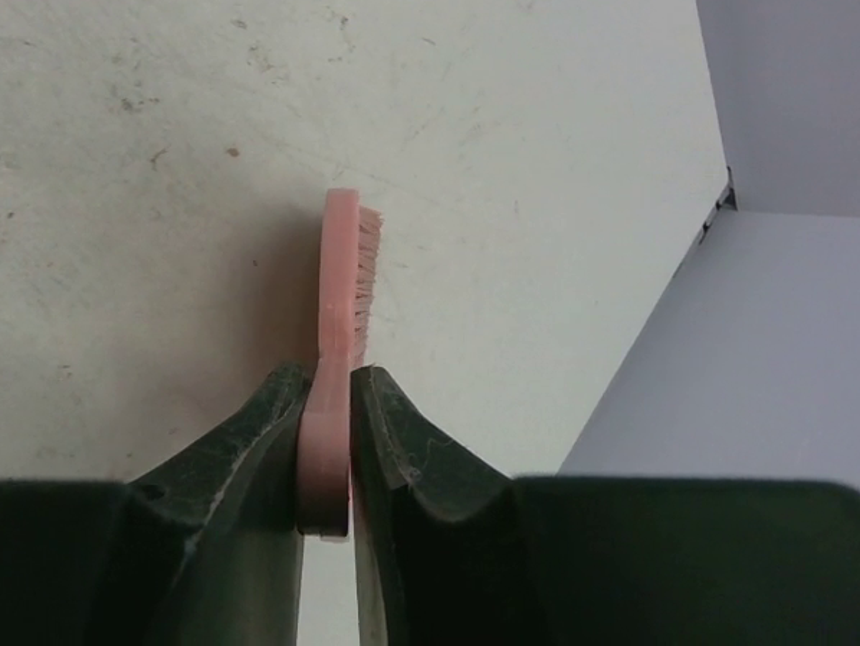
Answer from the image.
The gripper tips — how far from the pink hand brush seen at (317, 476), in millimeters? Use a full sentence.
From the end effector fingertips to the pink hand brush seen at (317, 476) it is 41 millimeters.
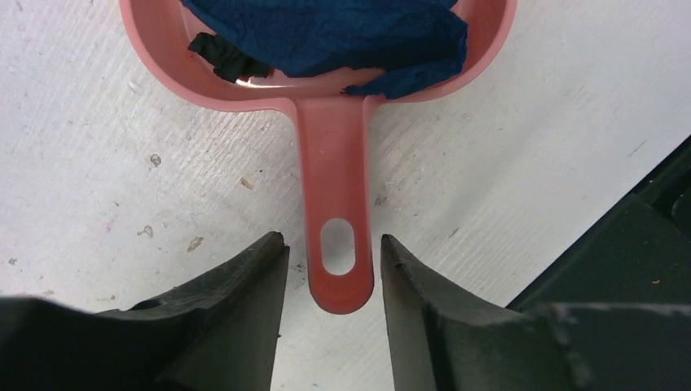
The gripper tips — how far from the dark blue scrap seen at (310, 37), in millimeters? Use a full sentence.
From the end effector fingertips to the dark blue scrap seen at (310, 37) it is 83 millimeters.
